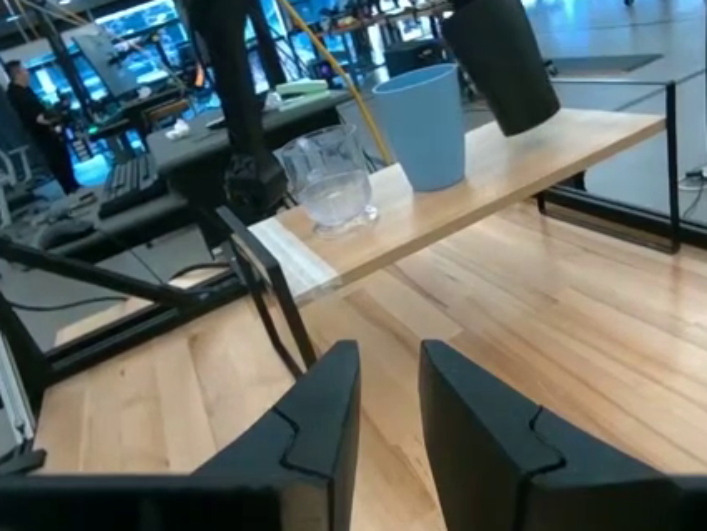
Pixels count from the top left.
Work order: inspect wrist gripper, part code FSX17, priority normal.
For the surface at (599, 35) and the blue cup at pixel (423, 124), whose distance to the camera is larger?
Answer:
the surface at (599, 35)
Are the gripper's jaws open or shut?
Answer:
The gripper's jaws are open.
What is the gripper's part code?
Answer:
FSX17
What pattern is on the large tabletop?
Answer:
Wood grain in long planks
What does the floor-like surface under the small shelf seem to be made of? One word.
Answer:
Wood
